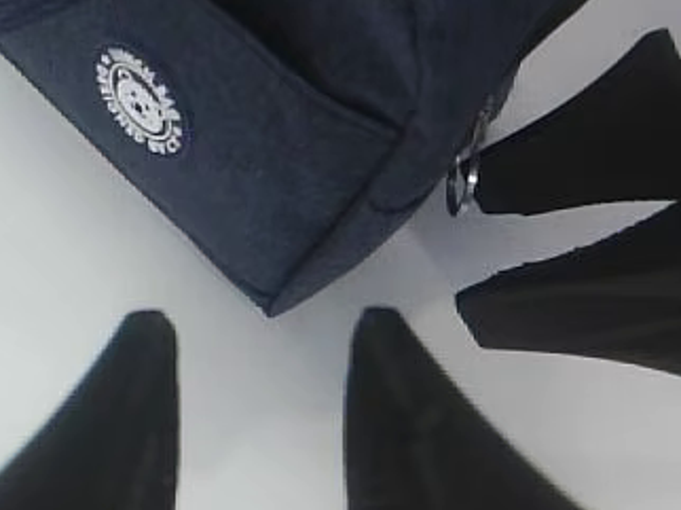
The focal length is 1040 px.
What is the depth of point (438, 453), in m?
0.085
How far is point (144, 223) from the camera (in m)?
0.350
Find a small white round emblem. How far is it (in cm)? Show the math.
Pixel: (140, 100)
Edges: (104, 51), (177, 153)
Size in the image = √((177 - 104)² + (153 - 51)²) = 125 px
Real size ≈ 3.6 cm
Depth = focal length · real size / size in the image = 1040 · 3.6 / 125 = 30.0 cm
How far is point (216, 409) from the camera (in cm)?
32.9
